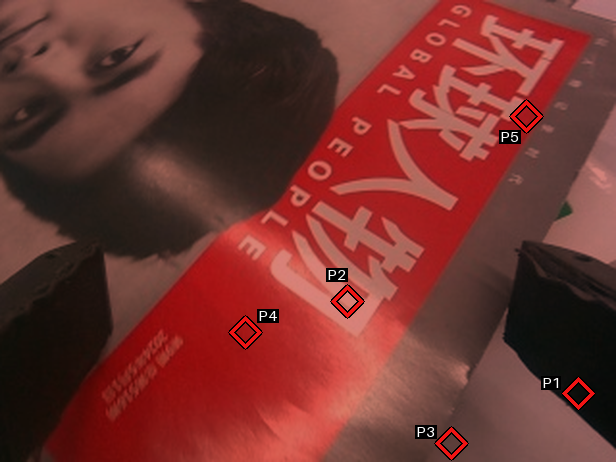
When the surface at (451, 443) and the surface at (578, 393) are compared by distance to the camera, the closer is the surface at (578, 393).
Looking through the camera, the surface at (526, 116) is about 4.5 inches away.
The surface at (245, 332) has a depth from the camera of 3.3 inches.
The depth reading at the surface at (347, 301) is 3.4 inches.
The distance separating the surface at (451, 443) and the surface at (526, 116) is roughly 3.5 inches.
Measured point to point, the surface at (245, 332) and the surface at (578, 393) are 2.3 inches apart.
